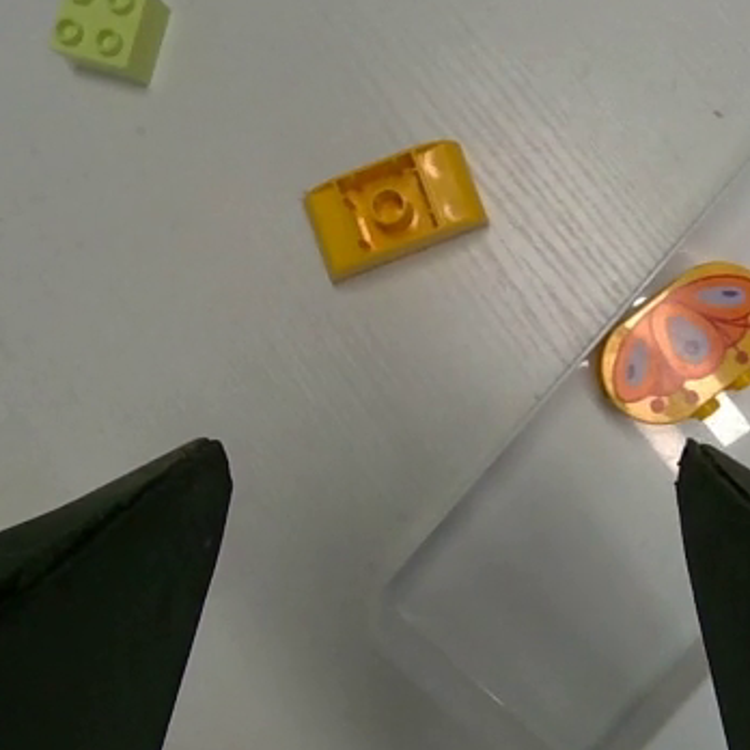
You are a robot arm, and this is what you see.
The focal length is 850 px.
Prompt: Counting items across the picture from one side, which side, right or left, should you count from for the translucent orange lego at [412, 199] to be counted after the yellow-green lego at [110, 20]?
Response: left

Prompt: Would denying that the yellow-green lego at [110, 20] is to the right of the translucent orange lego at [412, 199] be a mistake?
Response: no

